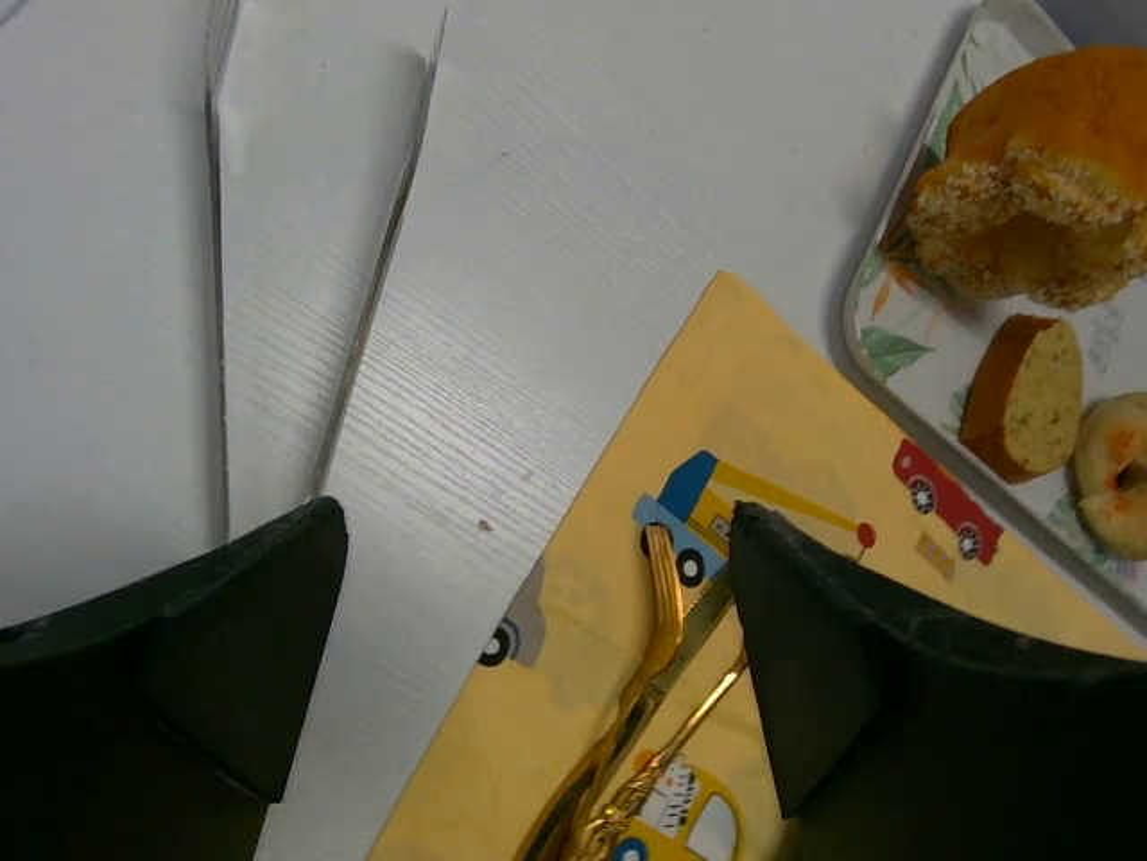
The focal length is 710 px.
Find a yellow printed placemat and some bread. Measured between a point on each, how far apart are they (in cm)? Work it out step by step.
Yellow printed placemat: at (742, 413), depth ≈ 36.4 cm
Bread: at (1026, 395), depth ≈ 41.4 cm
Gap across the image ≈ 18.3 cm
Depth gap = 41.4 − 36.4 = 5.0 cm
Straight-line distance = √(gap across the image² + depth gap²) = √(18.3² + 5.0²) = 19.0 cm
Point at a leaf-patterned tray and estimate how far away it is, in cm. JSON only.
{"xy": [918, 339], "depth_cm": 41.7}
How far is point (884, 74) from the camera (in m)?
0.426
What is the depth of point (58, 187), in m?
0.253
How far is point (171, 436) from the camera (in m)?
0.262
